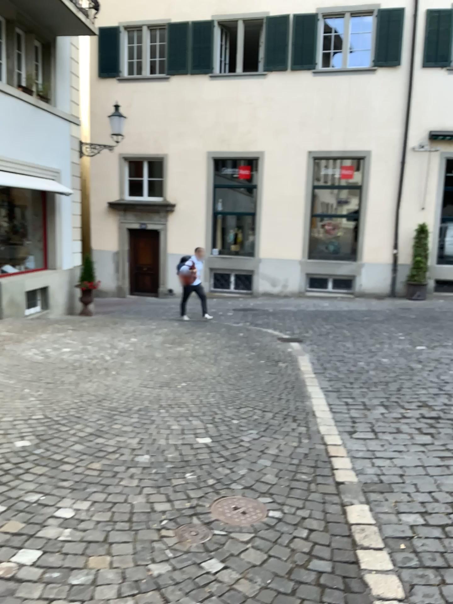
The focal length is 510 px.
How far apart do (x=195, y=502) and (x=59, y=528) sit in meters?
0.71

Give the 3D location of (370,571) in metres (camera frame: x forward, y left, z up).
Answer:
(2.22, -0.63, -1.19)

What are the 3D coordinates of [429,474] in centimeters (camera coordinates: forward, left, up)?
(316, -126, -108)

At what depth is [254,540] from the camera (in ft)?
7.97

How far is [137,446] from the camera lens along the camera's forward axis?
3531 millimetres

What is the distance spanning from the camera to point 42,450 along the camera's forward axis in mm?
3367

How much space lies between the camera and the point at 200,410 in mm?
4395

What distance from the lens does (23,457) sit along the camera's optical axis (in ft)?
10.6

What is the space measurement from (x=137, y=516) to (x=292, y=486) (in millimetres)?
950

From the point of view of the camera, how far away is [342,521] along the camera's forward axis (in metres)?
2.62

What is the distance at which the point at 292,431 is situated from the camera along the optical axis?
3936mm

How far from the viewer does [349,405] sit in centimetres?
461

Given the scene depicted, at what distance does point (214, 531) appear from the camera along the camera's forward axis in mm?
2490

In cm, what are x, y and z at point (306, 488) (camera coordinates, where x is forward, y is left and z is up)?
(298, -47, -111)

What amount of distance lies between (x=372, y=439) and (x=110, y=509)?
80.8 inches
